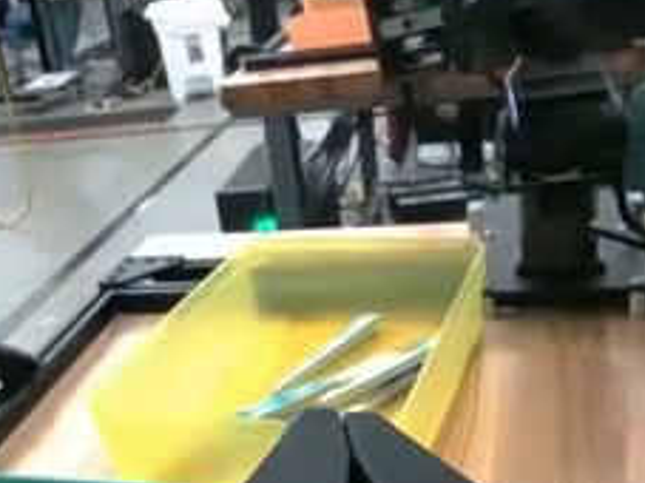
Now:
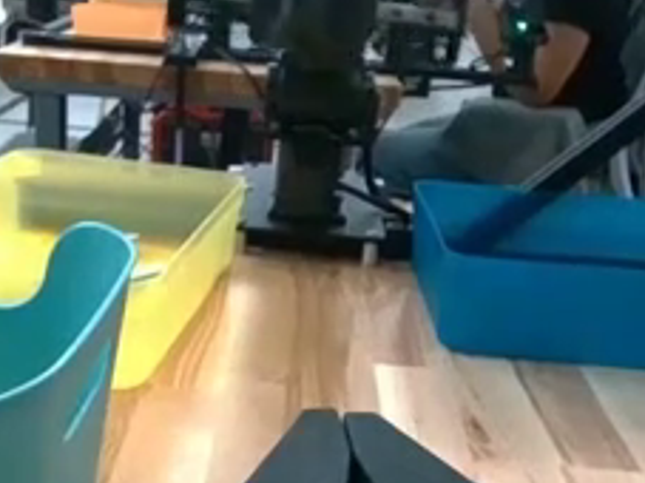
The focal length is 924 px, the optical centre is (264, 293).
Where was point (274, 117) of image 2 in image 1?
[510, 166]
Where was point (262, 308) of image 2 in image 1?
[521, 390]
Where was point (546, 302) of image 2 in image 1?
out of view
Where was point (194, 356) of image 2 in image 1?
hidden
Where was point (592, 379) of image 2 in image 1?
out of view
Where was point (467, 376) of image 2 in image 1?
out of view
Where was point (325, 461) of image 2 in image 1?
on the gripper
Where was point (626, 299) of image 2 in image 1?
out of view
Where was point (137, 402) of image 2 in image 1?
out of view
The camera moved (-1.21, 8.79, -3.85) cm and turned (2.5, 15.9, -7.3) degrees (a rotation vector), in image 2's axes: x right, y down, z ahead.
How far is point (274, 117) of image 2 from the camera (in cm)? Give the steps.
In image 1: (510, 166)
Lens distortion: small
Without the rotation = (510, 166) rotated by (-2.5, -15.9, 7.3) degrees = (259, 226)
Parallax in y = 226 - 117 = 109 px
Pixels from centre = 226 - 293 = -67 px
Depth = (focal length * move down - pixels from centre * move ahead) / parallax = (924 * 8.79 - (-67) * (-3.85)) / 109 = (8121.96 - 257.95) / 109 = 7864.01 / 109 = 72.1 cm
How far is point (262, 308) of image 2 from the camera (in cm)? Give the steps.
In image 1: (521, 390)
Lens distortion: small
Without the rotation = (521, 390) rotated by (-2.5, -15.9, 7.3) degrees = (243, 442)
Parallax in y = 442 - 308 = 134 px
Pixels from centre = 442 - 293 = 149 px
Depth = (focal length * move down - pixels from centre * move ahead) / parallax = (924 * 8.79 - 149 * (-3.85)) / 134 = (8121.96 - (-573.65)) / 134 = 8695.61 / 134 = 64.9 cm
